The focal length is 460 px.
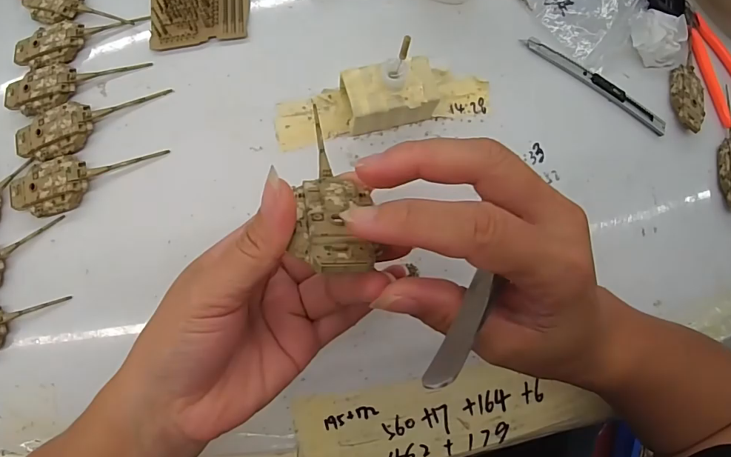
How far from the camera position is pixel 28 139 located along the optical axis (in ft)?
0.80

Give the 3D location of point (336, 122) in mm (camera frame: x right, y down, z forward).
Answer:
(-17, -65, 276)

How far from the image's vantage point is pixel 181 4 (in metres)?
0.27

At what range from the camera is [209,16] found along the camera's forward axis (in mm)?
276

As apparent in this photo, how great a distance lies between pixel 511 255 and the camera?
13.5 centimetres

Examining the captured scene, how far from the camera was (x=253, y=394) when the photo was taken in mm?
175

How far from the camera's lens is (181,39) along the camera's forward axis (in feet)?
0.90

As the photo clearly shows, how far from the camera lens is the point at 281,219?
0.16 metres

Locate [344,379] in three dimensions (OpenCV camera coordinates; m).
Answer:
(-0.010, 0.088, 0.255)

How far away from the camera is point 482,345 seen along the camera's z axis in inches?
6.34

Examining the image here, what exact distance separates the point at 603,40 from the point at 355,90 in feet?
0.68

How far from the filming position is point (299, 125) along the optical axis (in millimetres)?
274

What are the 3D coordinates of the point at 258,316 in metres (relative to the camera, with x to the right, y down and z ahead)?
(-0.046, 0.039, 0.193)

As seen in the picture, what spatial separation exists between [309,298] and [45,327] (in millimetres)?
196
